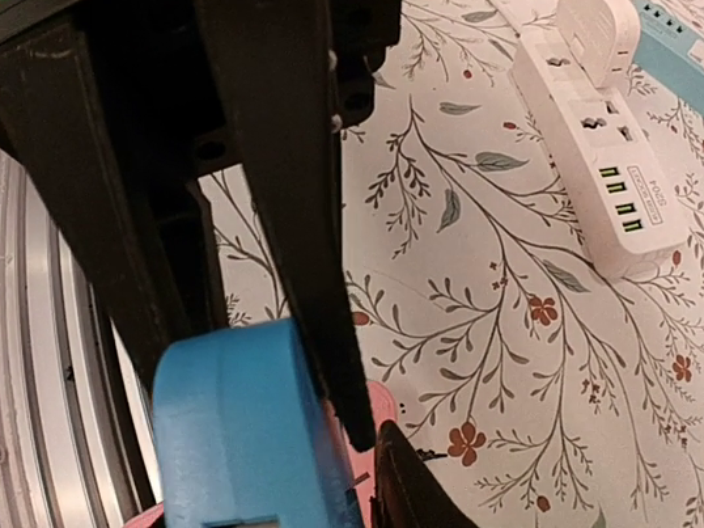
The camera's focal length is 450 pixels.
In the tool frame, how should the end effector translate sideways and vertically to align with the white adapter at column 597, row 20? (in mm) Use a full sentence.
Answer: To center the white adapter at column 597, row 20 on the tool axis, the gripper moves 158 millimeters to the right and 101 millimeters up.
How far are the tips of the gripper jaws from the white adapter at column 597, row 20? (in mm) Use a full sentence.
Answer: The separation between the fingertips and the white adapter at column 597, row 20 measures 240 millimeters.
